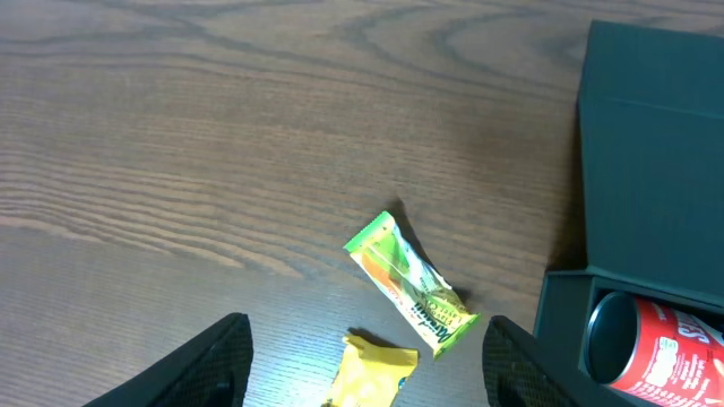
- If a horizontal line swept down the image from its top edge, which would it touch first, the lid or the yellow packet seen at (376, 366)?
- the lid
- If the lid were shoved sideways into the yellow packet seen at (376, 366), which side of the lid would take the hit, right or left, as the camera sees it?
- left
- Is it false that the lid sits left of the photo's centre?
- yes
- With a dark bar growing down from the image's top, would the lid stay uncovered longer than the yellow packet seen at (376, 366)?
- no
